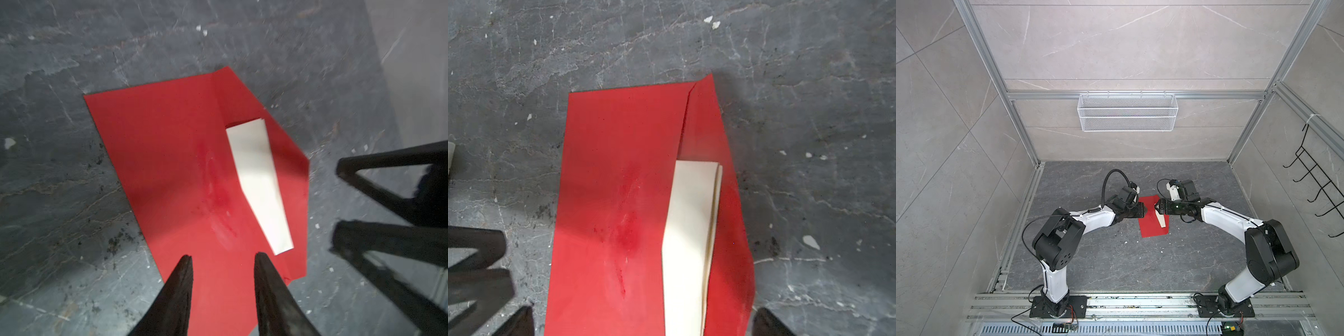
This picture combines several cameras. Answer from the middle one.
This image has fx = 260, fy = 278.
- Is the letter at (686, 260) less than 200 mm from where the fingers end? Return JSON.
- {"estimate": true}
